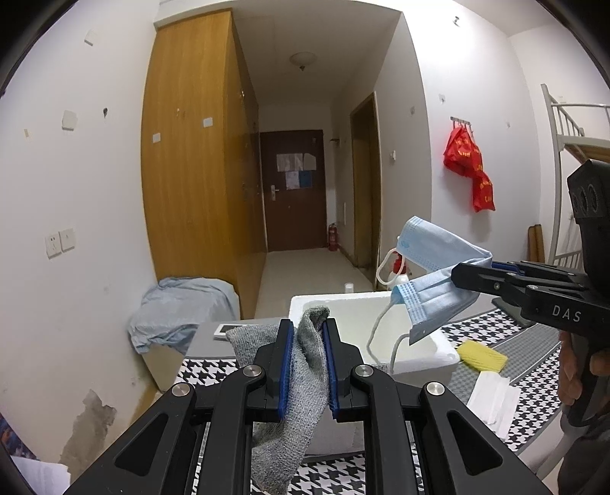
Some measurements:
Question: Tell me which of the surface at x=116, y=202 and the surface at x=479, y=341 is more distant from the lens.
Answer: surface at x=116, y=202

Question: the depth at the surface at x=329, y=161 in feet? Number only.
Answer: 11.9

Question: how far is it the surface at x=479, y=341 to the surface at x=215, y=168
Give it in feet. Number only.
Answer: 4.7

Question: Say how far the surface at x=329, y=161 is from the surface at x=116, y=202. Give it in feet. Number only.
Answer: 11.0

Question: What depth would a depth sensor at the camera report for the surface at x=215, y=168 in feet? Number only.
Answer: 4.0

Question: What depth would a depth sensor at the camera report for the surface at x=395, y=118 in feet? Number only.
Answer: 5.0

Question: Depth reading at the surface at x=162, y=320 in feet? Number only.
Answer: 3.3

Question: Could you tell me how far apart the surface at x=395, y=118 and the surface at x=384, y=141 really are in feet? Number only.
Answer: 1.0

